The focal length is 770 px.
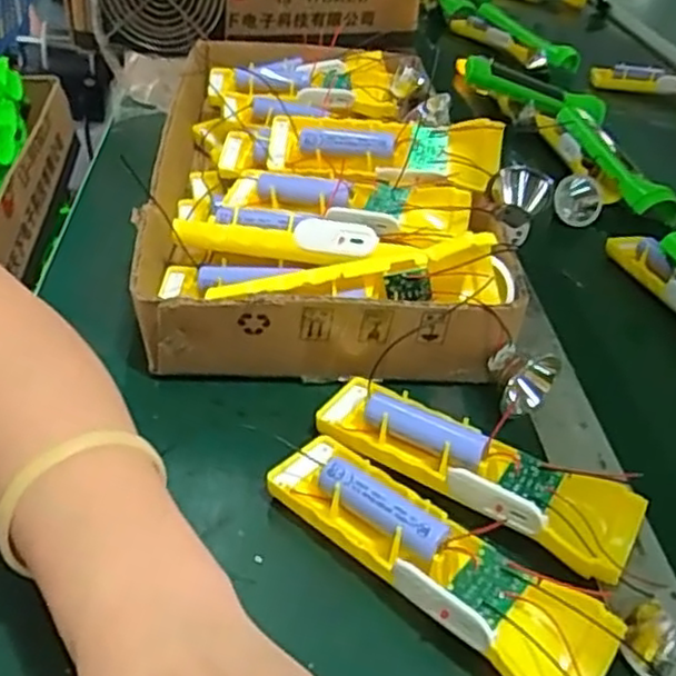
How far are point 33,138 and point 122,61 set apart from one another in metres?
0.113

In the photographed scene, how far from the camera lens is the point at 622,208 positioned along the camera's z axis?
690mm

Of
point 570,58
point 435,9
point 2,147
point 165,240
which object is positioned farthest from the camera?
point 435,9

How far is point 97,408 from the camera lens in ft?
1.071

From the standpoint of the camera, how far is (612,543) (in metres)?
0.374

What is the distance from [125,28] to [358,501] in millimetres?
543

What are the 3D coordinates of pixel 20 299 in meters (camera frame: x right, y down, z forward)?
(-0.137, -0.017, 0.338)

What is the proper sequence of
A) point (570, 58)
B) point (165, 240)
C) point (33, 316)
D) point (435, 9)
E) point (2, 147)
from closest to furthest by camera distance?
point (33, 316), point (165, 240), point (2, 147), point (570, 58), point (435, 9)

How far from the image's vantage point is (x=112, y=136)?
686mm

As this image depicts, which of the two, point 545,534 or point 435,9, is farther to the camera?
point 435,9

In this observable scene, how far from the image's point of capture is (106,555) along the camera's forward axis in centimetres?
25.5

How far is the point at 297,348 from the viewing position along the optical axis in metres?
0.430

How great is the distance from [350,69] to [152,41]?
0.636ft

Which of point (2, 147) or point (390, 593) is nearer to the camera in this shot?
point (390, 593)

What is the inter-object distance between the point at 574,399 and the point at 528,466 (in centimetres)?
10.1

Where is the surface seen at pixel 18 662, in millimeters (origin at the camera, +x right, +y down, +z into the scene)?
(-124, 125, 316)

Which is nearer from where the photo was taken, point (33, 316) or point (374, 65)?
point (33, 316)

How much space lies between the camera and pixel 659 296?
1.851ft

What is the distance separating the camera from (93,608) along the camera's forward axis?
244mm

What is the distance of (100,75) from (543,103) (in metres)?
0.599

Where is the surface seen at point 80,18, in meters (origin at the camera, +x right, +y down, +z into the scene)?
(-0.272, -0.337, 0.795)

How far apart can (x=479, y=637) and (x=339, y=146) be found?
0.327m

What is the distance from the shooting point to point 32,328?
331 millimetres
